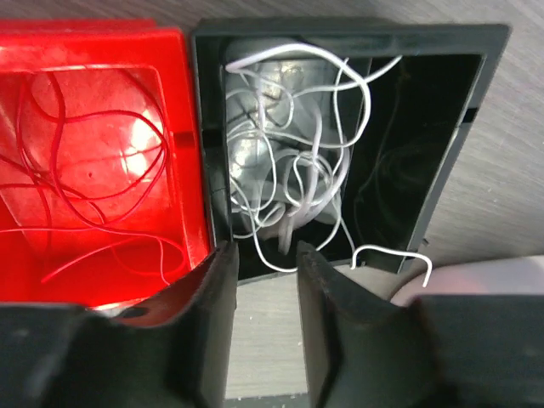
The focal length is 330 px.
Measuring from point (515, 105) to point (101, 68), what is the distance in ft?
0.939

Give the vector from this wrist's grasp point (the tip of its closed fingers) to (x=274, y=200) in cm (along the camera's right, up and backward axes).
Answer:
(0.5, 2.2, -8.4)

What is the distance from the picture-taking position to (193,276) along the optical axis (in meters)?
0.100

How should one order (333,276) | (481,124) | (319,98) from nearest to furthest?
(333,276)
(319,98)
(481,124)

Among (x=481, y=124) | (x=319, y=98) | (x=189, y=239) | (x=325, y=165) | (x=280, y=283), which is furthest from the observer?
(x=280, y=283)

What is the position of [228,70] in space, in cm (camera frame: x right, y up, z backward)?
(-1.4, 4.2, -10.3)

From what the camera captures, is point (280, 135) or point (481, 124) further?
point (481, 124)

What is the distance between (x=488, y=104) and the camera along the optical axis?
244 millimetres

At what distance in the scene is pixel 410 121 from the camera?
170mm

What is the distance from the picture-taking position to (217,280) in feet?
0.311

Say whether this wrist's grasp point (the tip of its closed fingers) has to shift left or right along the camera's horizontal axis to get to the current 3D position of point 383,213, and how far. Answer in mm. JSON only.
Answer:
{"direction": "right", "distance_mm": 72}

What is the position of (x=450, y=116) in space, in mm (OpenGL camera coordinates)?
(78, 39, -145)

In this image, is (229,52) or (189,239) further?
(189,239)

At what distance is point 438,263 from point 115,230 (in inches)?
12.76

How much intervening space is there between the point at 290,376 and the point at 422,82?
1.338ft

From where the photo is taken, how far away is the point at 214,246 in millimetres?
148

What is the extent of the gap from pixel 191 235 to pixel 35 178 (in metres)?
0.112

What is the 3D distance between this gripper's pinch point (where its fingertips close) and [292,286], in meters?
0.180

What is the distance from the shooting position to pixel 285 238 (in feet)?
0.778

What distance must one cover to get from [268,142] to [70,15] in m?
0.115

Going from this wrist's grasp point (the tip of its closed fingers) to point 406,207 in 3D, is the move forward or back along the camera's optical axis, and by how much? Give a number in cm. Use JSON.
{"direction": "forward", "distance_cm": 3.5}

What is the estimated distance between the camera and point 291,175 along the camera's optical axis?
228 mm

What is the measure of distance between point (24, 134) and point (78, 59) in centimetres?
10.8

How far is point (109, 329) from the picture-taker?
3.5 cm

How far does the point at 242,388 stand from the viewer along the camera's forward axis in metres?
0.429

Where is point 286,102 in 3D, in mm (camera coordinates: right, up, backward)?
(8, 61, -196)

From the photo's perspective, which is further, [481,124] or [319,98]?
[481,124]
